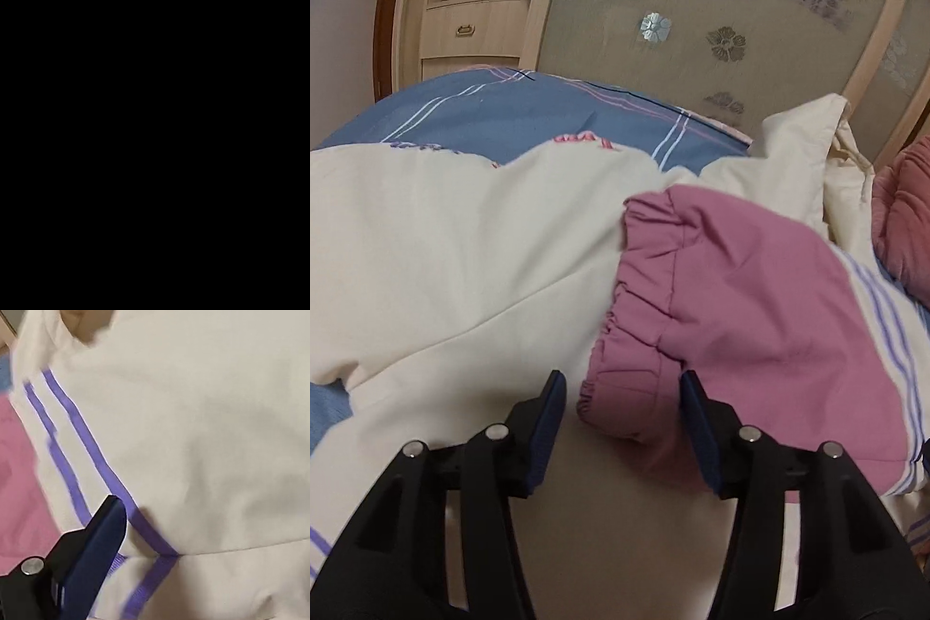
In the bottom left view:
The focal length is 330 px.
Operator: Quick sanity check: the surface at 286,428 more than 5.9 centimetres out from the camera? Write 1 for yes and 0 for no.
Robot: 1
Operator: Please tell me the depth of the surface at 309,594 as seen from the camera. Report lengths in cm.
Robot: 10.5 centimetres, roughly.
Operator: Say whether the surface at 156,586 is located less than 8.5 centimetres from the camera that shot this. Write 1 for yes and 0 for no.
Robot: 0
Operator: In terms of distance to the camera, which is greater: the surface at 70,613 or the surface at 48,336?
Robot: Looks like the surface at 48,336.
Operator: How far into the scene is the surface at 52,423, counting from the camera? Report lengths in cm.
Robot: About 19.5 centimetres.
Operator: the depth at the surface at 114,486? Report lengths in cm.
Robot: 14.8 centimetres from the camera.
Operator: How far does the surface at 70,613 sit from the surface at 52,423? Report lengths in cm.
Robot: My estimate is 13.8 centimetres.
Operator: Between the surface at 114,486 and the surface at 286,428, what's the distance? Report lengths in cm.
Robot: Straight line: 7.8 centimetres.
